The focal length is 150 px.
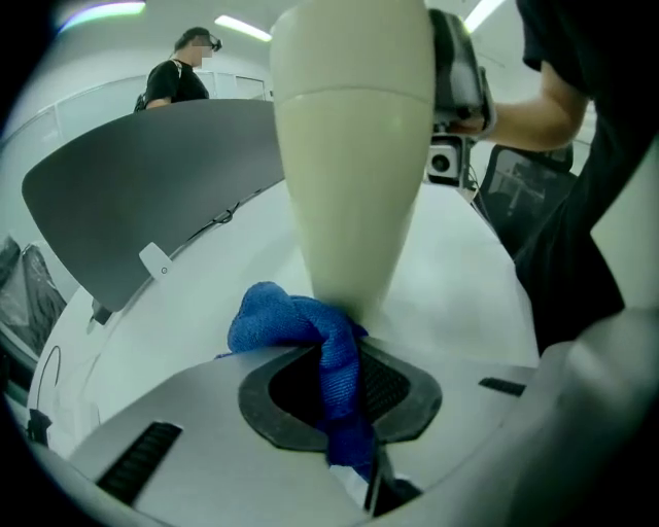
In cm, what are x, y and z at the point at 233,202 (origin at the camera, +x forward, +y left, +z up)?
(34.2, 24.9, 15.3)

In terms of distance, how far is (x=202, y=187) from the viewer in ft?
0.82

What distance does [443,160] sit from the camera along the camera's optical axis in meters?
0.10

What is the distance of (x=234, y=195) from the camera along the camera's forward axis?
338 millimetres

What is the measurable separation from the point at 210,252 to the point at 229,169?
0.691 feet

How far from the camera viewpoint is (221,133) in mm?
235

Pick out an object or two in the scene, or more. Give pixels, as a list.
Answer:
- cloth [300,319]
- container [350,154]

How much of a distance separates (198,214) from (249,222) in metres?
0.12

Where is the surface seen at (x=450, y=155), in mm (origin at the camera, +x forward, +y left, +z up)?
(99, -103, 93)

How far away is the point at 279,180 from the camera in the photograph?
48.0 cm

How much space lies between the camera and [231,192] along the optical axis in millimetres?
327

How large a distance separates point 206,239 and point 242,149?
0.24m

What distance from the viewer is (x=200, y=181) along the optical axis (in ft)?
0.78

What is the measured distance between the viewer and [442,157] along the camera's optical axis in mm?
105
